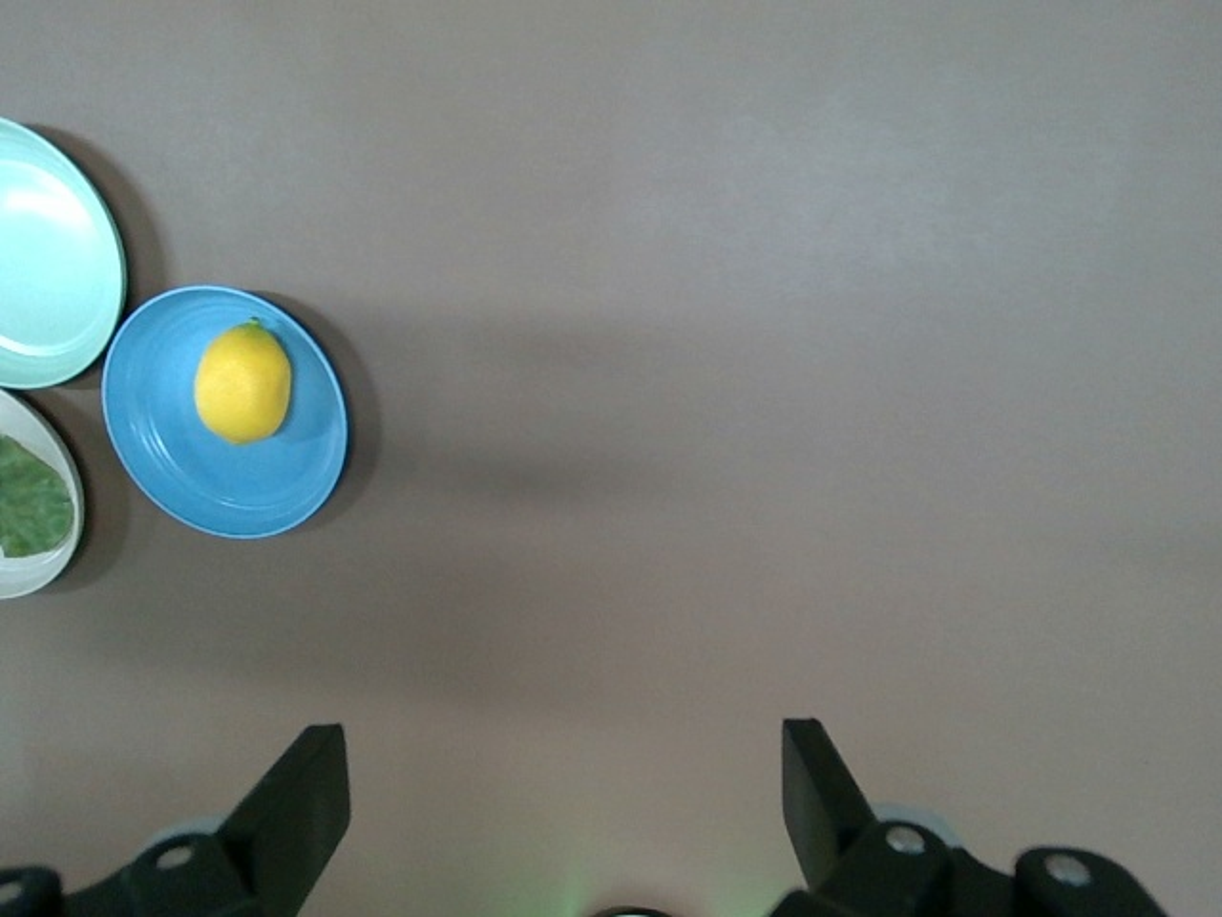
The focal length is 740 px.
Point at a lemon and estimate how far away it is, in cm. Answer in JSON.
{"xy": [241, 381], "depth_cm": 51.6}
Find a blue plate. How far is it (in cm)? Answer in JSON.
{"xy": [251, 486], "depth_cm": 59.1}
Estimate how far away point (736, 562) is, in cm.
57.2
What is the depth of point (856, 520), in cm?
55.2
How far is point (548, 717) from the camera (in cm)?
62.6
